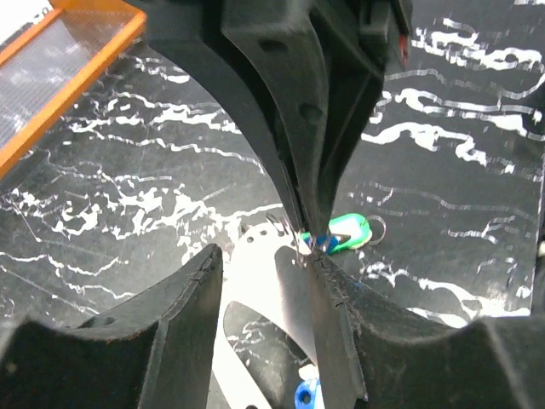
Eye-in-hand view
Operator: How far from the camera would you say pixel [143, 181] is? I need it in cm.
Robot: About 31.9 cm.
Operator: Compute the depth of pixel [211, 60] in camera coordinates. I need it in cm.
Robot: About 10.6 cm.
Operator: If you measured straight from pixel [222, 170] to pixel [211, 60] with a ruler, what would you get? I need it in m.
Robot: About 0.202 m.
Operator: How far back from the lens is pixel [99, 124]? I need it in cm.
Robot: About 38.1 cm.
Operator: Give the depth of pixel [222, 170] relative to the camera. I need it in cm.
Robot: About 30.7 cm.
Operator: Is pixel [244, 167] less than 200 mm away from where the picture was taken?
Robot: No.
